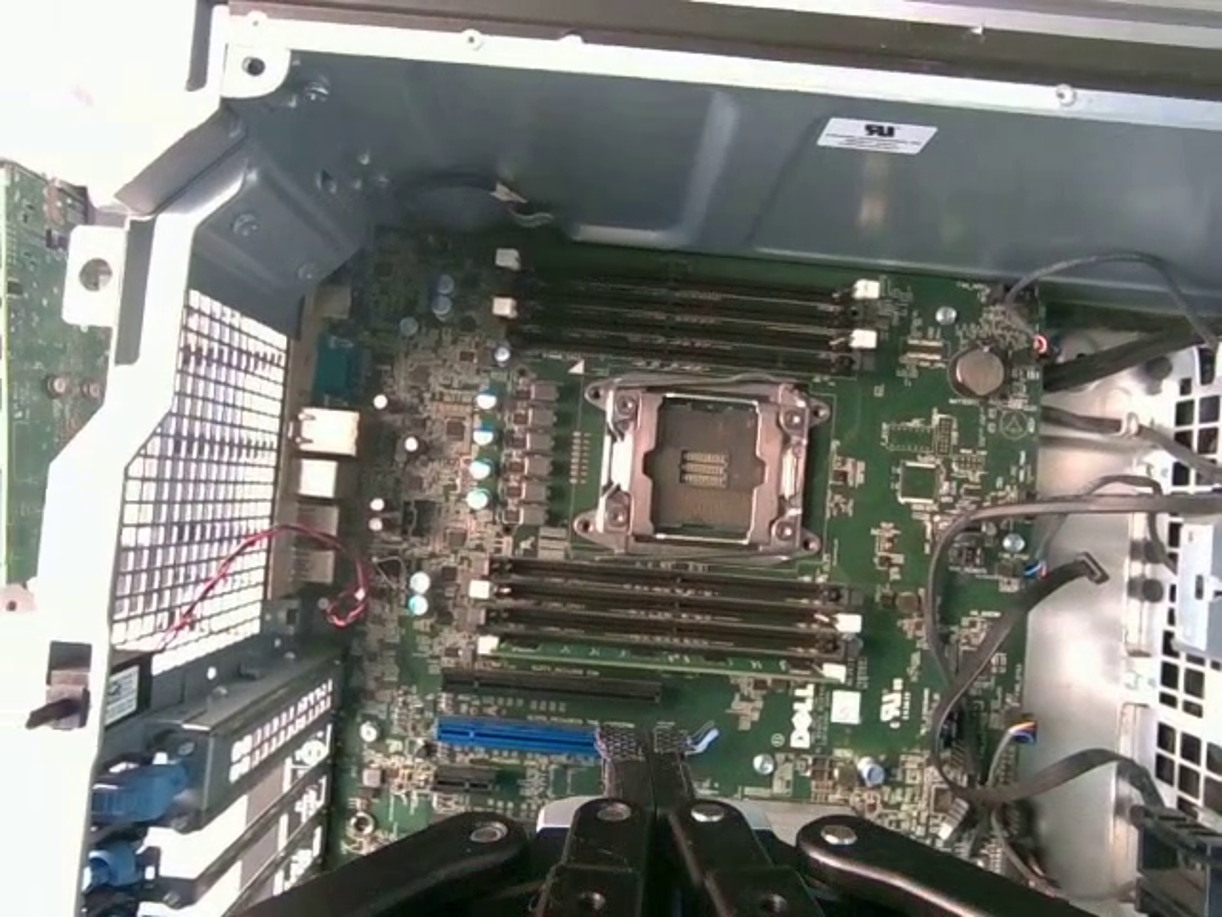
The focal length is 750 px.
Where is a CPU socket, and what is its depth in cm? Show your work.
Pixel: (701, 453)
Endpoints: (603, 461), (805, 472)
Apparent size = √((805 - 603)² + (472 - 461)²) = 202 px
True size ≈ 8.5 cm
Depth = focal length × true size / apparent size = 750 × 8.5 / 202 = 31.6 cm
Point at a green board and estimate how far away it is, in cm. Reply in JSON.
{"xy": [909, 449], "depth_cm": 32.0}
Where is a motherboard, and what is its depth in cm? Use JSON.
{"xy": [663, 482], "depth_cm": 31.6}
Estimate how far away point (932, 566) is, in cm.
30.9
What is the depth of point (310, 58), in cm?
18.0
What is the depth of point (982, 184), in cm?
23.7
